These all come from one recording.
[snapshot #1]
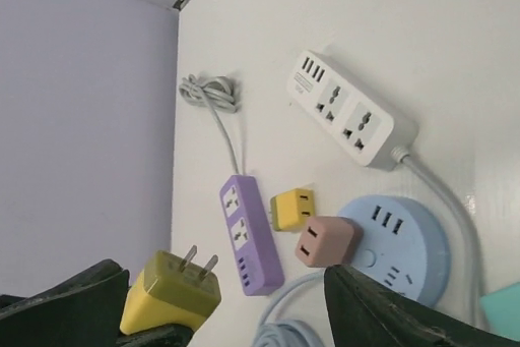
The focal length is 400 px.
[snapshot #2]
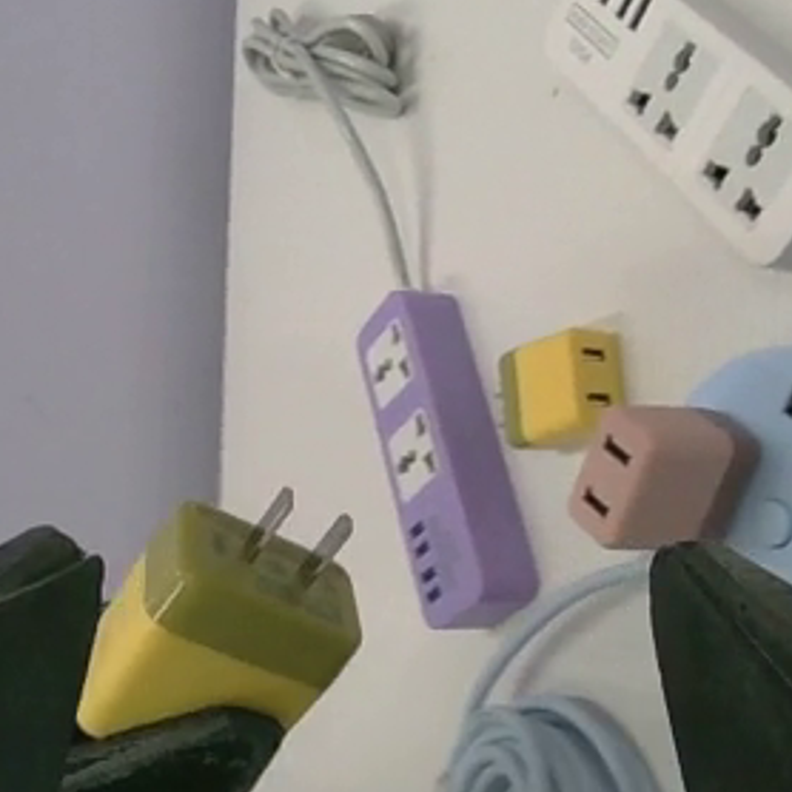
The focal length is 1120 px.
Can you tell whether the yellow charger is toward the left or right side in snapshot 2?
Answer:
Left.
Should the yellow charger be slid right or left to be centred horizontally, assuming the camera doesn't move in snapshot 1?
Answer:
Right.
